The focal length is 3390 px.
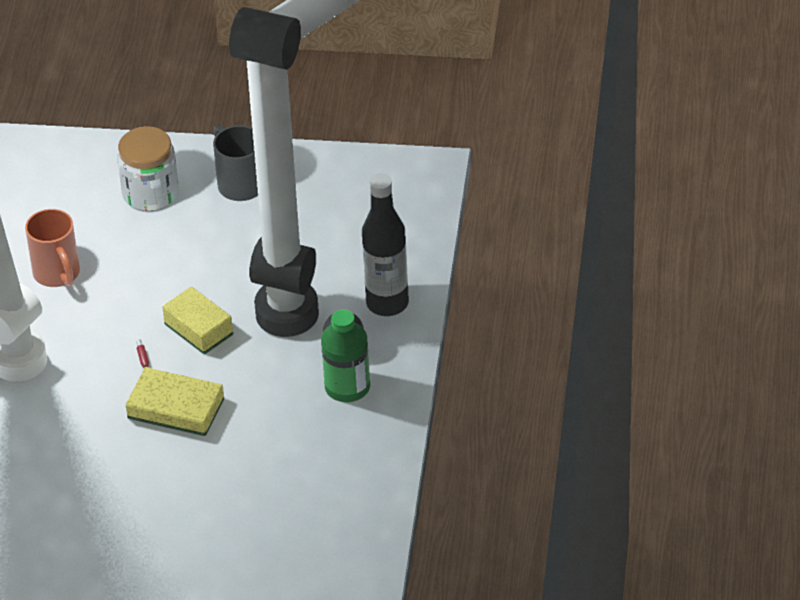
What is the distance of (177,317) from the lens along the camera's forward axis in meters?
4.653

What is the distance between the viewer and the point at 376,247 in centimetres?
459.7

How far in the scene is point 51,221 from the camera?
15.591 feet

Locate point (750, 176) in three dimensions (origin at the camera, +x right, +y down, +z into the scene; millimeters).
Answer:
(631, -222, 6103)

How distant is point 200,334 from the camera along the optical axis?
4628 millimetres

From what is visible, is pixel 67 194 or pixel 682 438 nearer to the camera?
pixel 67 194

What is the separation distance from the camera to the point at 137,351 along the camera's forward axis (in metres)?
4.650

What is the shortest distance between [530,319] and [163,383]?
1408 mm

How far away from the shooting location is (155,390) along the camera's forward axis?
14.996 ft

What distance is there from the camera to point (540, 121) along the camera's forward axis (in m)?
6.224

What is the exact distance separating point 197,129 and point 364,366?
177.1 cm

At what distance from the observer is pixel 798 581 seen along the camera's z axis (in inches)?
214.43

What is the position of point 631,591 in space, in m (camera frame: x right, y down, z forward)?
(0.372, 0.468, 5.445)

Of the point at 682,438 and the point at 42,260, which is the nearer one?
the point at 42,260

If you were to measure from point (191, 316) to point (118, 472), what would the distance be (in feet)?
0.875

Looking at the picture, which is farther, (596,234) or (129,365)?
(129,365)

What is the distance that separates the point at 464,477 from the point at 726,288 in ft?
2.054
